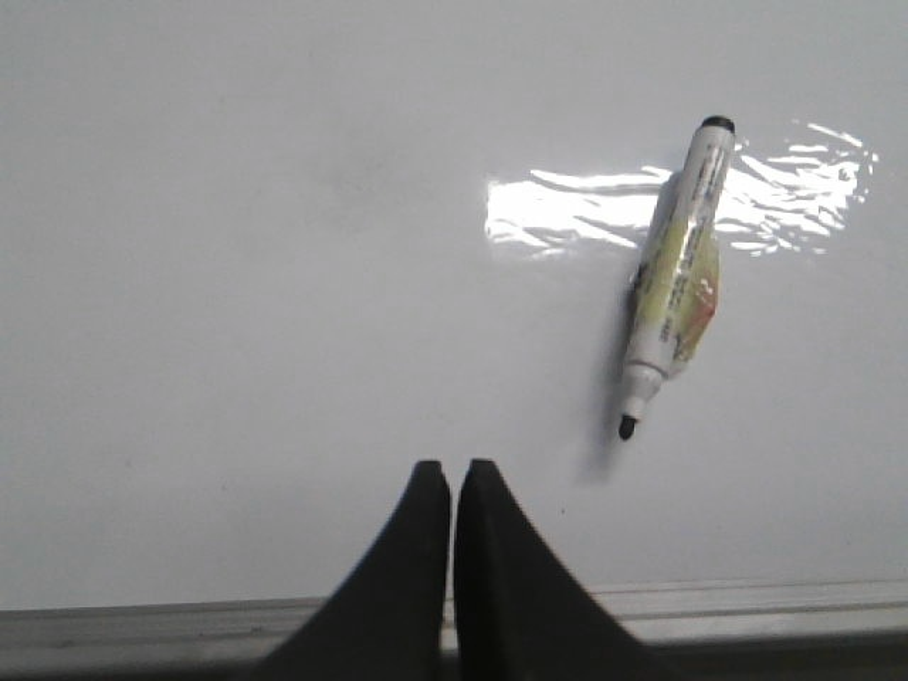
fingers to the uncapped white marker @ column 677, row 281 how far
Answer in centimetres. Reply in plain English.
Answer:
The Euclidean distance from the gripper fingertips to the uncapped white marker @ column 677, row 281 is 16.1 cm.
